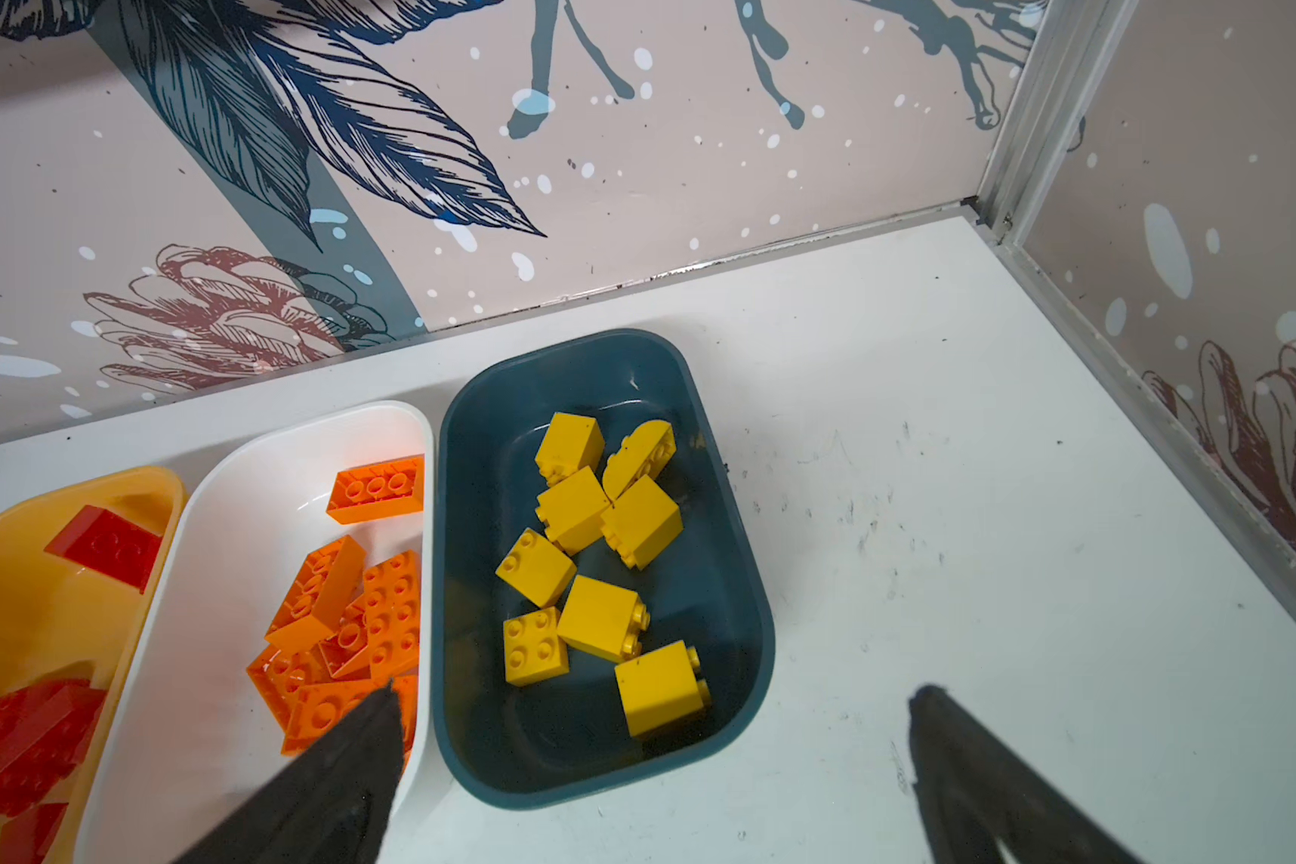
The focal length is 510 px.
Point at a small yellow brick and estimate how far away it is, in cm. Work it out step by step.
Location: (535, 649)
Edges: (505, 653), (562, 640)
Apparent span = √((562 - 505)² + (653 - 640)²) = 58 px
True span ≈ 3.2 cm
Depth = focal length · true span / apparent span = 510 · 3.2 / 58 = 28.1 cm
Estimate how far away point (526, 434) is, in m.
0.385
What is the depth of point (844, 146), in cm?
44.2
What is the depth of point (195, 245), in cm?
42.1
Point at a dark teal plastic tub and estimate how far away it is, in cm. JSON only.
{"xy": [535, 744], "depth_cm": 27.9}
